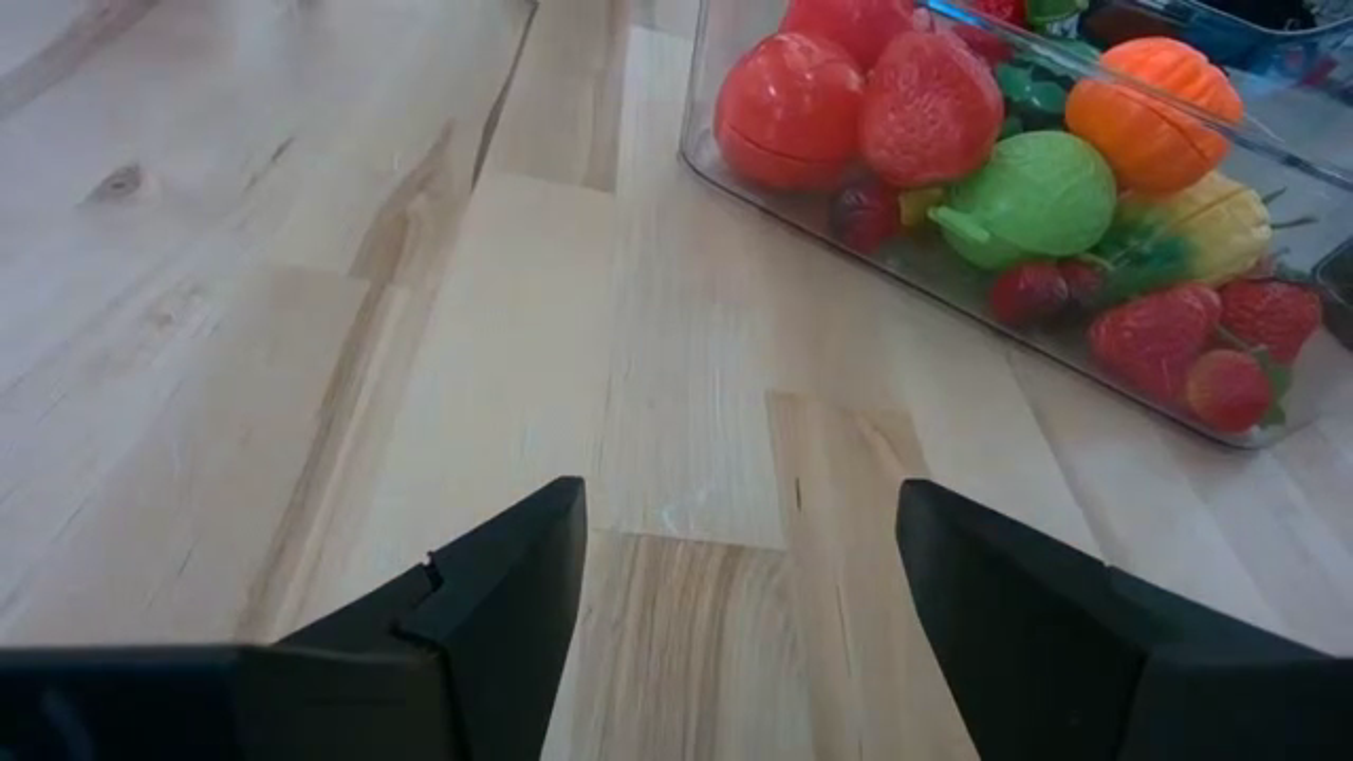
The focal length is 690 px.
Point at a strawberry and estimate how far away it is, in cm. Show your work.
Position in the image: (1271, 307)
Opposite edges: (1224, 288), (1310, 334)
Size in pixels = √((1310 - 1224)² + (334 - 288)²) = 98 px
Physical size ≈ 3.0 cm
Distance from the camera = focal length × physical size / size in pixels = 690 × 3.0 / 98 = 21.1 cm
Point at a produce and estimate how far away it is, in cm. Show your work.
Position in the image: (791, 94)
Opposite edges: (718, 102), (856, 121)
Size in pixels = √((856 - 718)² + (121 - 102)²) = 139 px
Physical size ≈ 4.8 cm
Distance from the camera = focal length × physical size / size in pixels = 690 × 4.8 / 139 = 23.8 cm
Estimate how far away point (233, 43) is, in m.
0.234
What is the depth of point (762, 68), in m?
0.229
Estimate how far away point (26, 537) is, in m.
0.115
